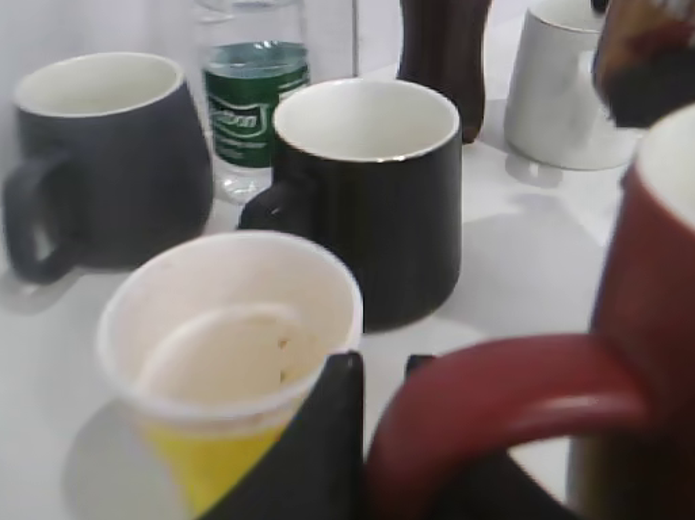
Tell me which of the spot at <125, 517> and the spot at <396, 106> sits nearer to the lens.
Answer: the spot at <125, 517>
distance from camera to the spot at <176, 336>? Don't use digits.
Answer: nine inches
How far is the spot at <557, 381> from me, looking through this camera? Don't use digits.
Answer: three inches
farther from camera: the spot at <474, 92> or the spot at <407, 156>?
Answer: the spot at <474, 92>
